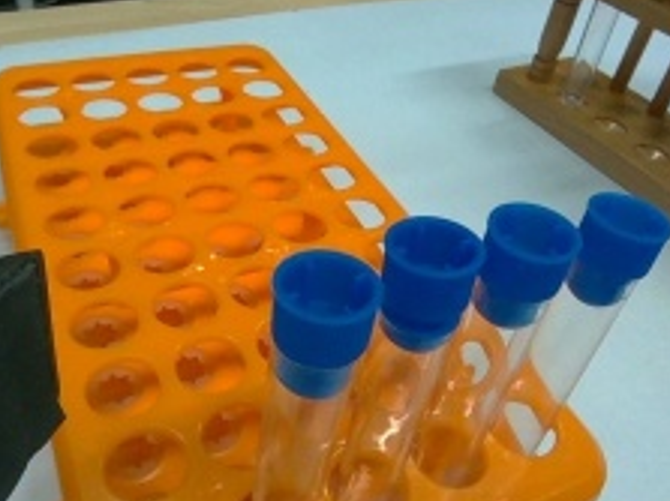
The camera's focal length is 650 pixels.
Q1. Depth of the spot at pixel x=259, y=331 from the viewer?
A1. 17.8 centimeters

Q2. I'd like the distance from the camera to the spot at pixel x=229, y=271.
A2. 19.5 centimeters

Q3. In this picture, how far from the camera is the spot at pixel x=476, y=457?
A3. 15.9 centimeters

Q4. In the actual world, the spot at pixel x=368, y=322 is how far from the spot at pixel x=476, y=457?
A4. 8.2 centimeters

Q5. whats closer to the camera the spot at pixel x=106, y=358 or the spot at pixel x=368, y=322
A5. The spot at pixel x=368, y=322

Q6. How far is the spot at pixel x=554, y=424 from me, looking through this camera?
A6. 17.0 centimeters

